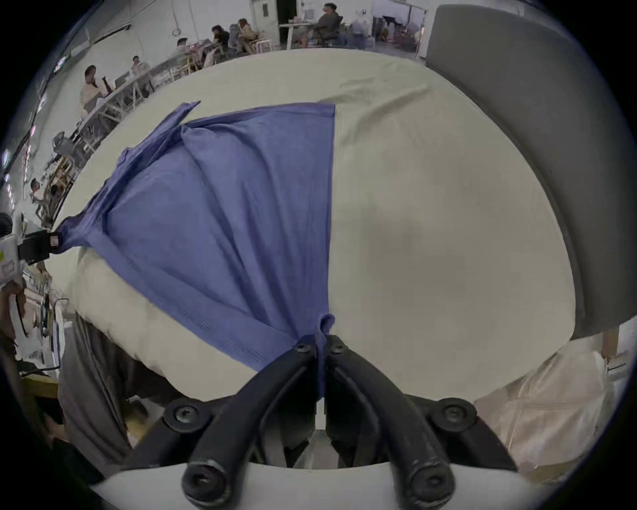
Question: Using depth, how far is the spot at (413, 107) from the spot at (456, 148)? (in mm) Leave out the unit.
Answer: 147

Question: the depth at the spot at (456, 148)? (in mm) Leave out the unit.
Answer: 234

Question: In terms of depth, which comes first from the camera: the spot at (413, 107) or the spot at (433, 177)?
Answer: spot at (433, 177)

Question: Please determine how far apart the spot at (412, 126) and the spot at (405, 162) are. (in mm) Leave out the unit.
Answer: 110

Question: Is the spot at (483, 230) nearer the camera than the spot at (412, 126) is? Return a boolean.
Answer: True

